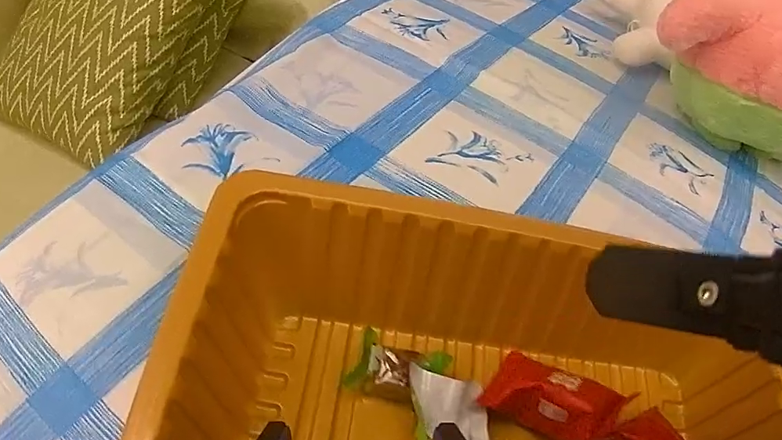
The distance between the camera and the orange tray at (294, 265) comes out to twenty-seven centimetres.
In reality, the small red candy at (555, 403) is three centimetres wide.
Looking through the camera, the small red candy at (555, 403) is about twenty-four centimetres away.
